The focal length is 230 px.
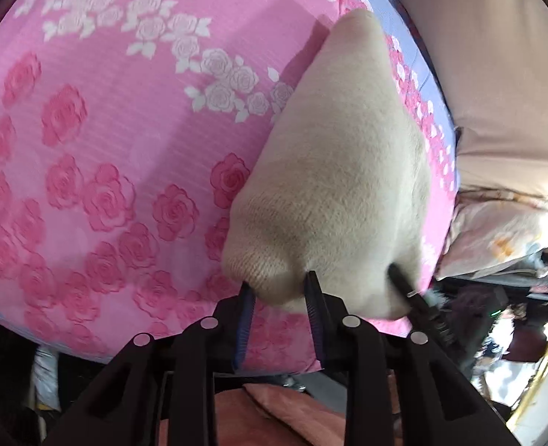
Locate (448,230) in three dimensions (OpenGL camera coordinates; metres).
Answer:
(0.666, -0.027, -0.689)

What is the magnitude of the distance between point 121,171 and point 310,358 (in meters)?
0.29

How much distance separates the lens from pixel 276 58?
6.80 inches

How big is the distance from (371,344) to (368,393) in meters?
0.02

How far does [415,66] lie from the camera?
344mm

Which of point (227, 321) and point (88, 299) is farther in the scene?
point (88, 299)

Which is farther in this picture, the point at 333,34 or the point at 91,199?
the point at 333,34

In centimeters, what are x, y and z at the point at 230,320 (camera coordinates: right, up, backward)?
(-1.7, -3.9, -8.4)

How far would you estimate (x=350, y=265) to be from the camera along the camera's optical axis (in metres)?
0.15

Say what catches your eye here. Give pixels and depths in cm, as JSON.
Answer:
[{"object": "pink rose-print bedsheet", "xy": [105, 135], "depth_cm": 10.9}, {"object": "cream knit garment", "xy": [339, 172], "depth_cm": 13.9}]

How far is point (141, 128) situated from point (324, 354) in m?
0.16

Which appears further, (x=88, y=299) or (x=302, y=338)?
(x=302, y=338)

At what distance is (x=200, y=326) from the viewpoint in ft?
0.25

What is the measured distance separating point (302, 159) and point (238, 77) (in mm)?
92

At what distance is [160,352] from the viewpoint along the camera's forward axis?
0.06 meters

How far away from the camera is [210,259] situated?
170 mm

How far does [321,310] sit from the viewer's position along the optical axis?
87 millimetres

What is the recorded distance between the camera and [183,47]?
0.405ft
